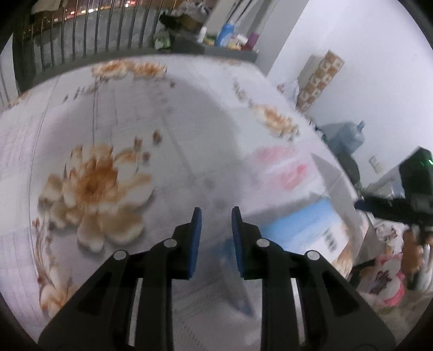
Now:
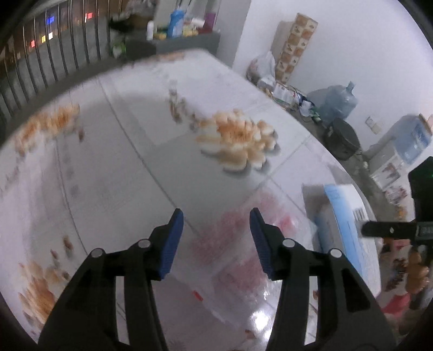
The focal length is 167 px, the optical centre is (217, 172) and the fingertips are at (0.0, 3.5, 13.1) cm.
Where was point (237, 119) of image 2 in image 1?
[276, 111]
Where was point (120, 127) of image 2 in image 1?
[203, 90]
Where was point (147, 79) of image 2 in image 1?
[217, 70]
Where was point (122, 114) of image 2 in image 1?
[203, 84]
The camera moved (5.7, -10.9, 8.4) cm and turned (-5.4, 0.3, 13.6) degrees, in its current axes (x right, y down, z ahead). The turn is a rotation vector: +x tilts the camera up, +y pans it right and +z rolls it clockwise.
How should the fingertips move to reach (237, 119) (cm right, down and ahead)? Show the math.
In image 1: (276, 111)
Lens distortion: too large to triangulate
Depth ≈ 22.2 cm
Right of the camera ≈ 2.7 cm
Down from the camera ≈ -7.4 cm
From the fingertips = (right, down, depth) − fingertips = (2.7, -7.4, 22.2) − (0.0, 3.5, 13.1) = (2.7, -10.9, 9.1) cm
Between the fingers? no
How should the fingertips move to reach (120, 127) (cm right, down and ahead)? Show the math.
In image 1: (203, 90)
Lens distortion: too large to triangulate
Depth ≈ 17.8 cm
Right of the camera ≈ -12.2 cm
Down from the camera ≈ -5.6 cm
From the fingertips = (right, down, depth) − fingertips = (-12.2, -5.6, 17.8) − (0.0, 3.5, 13.1) = (-12.2, -9.1, 4.7) cm
Between the fingers? no
